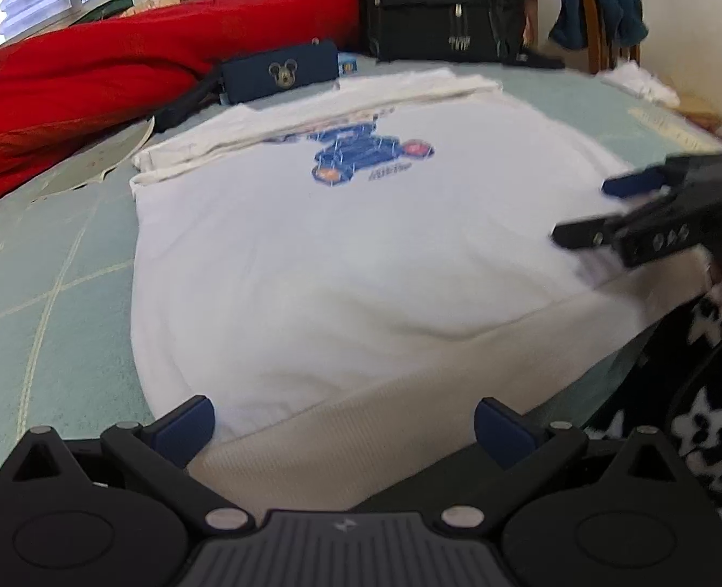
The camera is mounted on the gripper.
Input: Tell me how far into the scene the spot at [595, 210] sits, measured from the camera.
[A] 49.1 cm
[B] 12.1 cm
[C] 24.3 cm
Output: [C] 24.3 cm
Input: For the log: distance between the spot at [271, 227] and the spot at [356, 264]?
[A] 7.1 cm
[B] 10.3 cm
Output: [A] 7.1 cm
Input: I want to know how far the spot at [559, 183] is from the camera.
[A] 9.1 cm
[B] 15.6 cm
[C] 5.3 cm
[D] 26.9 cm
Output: [D] 26.9 cm
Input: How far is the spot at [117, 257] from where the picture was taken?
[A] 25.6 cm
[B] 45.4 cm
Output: [A] 25.6 cm
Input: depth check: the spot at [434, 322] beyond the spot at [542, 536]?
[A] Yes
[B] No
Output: [A] Yes
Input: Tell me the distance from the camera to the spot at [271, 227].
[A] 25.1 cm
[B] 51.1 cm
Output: [A] 25.1 cm
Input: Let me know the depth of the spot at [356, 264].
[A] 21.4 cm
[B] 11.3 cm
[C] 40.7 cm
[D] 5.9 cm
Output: [A] 21.4 cm
